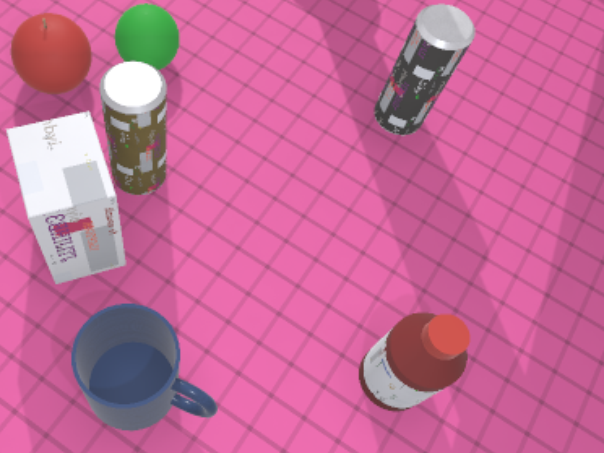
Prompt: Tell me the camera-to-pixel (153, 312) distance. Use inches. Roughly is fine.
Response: Approximately 18 inches.

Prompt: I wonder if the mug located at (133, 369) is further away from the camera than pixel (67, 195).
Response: yep

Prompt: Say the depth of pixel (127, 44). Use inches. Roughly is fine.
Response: 24 inches or so.

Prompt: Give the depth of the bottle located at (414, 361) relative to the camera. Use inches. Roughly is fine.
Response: Estimated at 19 inches.

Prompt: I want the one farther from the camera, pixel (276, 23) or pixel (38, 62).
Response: Farther: pixel (276, 23)

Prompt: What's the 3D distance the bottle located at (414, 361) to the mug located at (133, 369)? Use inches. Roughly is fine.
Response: About 9 inches.

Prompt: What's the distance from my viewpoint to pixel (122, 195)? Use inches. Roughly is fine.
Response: 23 inches, roughly.

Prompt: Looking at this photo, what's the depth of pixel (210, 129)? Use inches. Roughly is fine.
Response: Roughly 26 inches.

